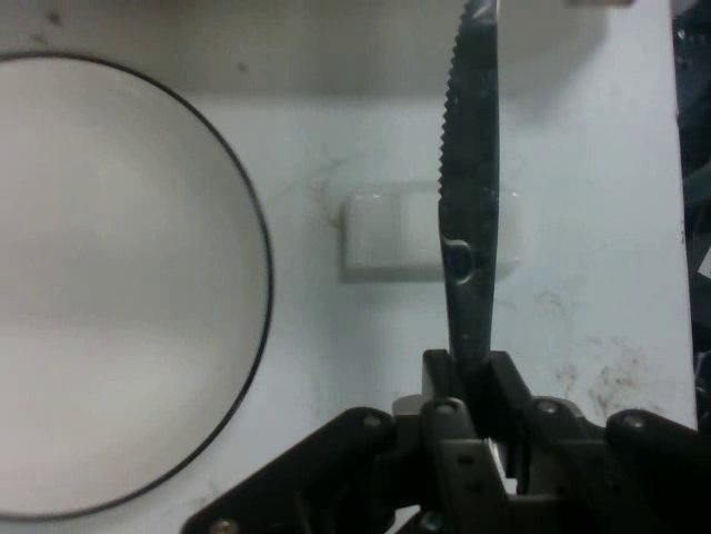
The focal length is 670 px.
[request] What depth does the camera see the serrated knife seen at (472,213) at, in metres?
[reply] about 0.167 metres
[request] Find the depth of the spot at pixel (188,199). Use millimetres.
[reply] about 274 millimetres
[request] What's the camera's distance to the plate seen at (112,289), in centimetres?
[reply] about 27.4 centimetres
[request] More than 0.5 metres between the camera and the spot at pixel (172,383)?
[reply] no
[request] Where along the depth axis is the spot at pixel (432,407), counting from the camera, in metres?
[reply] about 0.138 metres
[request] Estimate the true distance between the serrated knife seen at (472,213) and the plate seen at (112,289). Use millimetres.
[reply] about 168 millimetres
